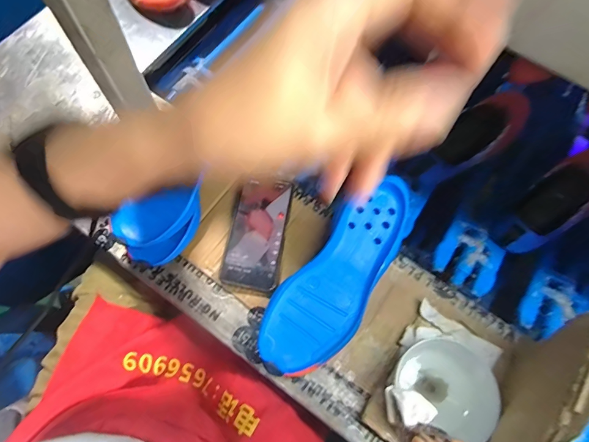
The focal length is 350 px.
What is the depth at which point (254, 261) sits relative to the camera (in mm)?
466

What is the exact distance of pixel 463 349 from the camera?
41.5cm

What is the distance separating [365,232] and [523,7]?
0.267 m

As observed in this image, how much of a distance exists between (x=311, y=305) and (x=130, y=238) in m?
0.242

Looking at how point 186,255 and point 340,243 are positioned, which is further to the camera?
point 186,255

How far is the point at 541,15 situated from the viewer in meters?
0.214

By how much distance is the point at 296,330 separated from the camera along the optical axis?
41.6cm

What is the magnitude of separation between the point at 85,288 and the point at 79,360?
117mm

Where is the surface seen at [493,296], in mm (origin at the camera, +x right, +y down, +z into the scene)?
(392, 150, 716)

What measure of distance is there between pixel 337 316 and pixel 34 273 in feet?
3.195

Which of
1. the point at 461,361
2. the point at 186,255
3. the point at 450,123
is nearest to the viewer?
the point at 450,123

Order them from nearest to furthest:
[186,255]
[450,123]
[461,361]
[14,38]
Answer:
[450,123], [461,361], [186,255], [14,38]

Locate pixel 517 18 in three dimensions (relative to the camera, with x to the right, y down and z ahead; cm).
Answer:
(13.4, -12.3, 22.0)

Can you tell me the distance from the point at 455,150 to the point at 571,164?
0.166 m

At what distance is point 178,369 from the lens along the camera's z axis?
0.543 meters

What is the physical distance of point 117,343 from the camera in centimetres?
49.4

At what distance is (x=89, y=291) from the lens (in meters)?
0.527

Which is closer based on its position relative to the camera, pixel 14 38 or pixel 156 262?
pixel 156 262

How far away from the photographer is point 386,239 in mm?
436

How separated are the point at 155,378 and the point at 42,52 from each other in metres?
0.605

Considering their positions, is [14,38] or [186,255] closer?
[186,255]

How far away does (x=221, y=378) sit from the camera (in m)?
0.498

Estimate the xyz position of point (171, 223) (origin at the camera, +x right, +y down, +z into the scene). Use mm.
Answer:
(-158, 3, 438)
